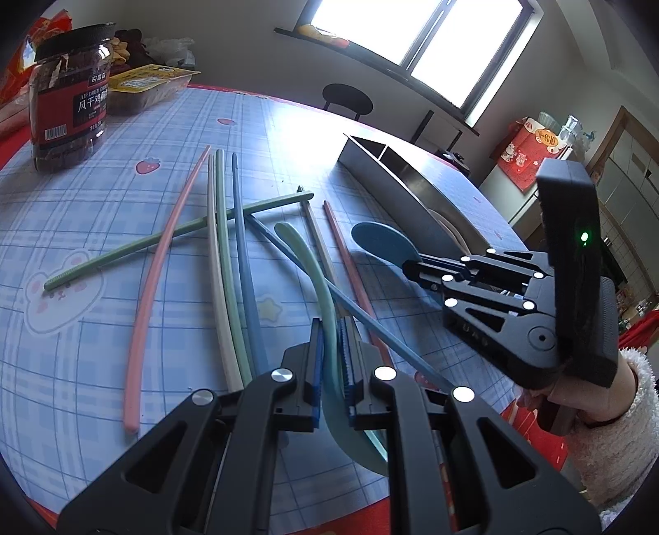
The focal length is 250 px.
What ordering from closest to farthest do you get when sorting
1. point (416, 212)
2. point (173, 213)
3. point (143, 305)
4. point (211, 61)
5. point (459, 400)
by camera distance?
point (459, 400)
point (143, 305)
point (173, 213)
point (416, 212)
point (211, 61)

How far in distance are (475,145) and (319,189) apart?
196.3 cm

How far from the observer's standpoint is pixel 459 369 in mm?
172

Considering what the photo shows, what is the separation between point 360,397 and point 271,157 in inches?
10.37

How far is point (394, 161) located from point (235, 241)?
0.939 feet

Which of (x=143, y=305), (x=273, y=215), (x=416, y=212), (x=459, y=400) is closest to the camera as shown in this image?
(x=459, y=400)

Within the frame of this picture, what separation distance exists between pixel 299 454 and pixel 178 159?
0.833ft

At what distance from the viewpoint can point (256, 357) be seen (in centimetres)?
11.4

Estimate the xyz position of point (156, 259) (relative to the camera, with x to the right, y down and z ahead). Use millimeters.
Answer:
(-96, -3, 117)

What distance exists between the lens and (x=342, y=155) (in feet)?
1.065

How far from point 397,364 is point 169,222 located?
17.2 cm

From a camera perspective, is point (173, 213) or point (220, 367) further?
point (173, 213)

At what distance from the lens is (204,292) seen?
13.2cm

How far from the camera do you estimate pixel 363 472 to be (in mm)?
98

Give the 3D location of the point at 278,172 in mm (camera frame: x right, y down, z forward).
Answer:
(-53, -95, 248)

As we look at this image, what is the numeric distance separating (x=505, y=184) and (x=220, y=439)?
2149 mm

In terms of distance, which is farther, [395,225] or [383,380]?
[395,225]

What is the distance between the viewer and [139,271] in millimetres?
119

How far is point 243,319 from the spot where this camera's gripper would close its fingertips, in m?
0.047

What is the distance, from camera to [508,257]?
16.4 centimetres

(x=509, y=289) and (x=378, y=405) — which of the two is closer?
(x=378, y=405)

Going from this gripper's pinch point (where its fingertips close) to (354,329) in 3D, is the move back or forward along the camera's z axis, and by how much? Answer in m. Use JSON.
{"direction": "back", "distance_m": 0.022}

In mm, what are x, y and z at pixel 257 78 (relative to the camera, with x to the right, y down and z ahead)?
(-337, -865, 913)

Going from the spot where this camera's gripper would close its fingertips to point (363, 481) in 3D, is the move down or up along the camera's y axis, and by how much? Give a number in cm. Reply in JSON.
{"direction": "down", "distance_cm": 7.8}

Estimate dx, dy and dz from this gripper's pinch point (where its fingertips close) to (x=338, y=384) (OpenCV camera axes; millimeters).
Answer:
(4, 16, -32)

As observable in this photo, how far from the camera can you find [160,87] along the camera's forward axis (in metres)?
0.228

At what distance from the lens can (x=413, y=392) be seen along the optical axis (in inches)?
2.70
